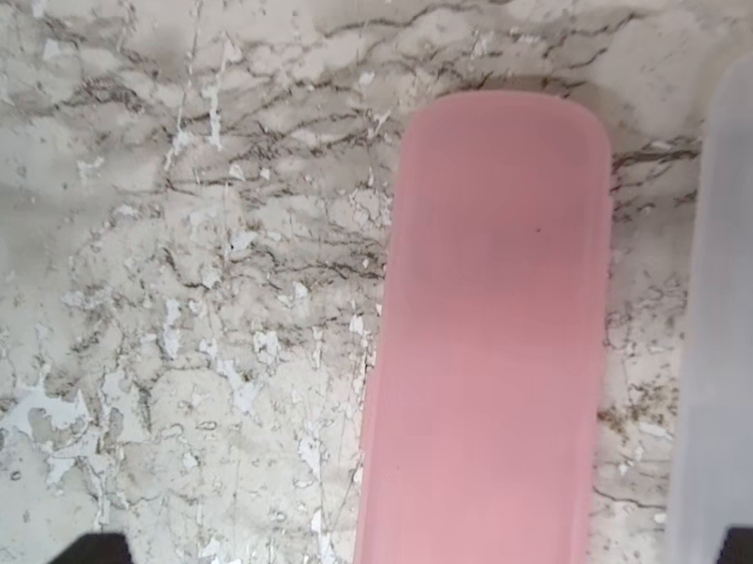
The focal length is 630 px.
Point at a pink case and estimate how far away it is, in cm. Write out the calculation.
Location: (486, 380)
Edge pixels: (363, 429), (593, 449)
Size in the image = √((593 - 363)² + (449 - 429)²) = 231 px
True size ≈ 7.7 cm
Distance from the camera = focal length · true size / size in the image = 630 · 7.7 / 231 = 21.0 cm
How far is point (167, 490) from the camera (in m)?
0.253
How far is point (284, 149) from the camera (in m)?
0.260
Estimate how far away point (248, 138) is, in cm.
26.5
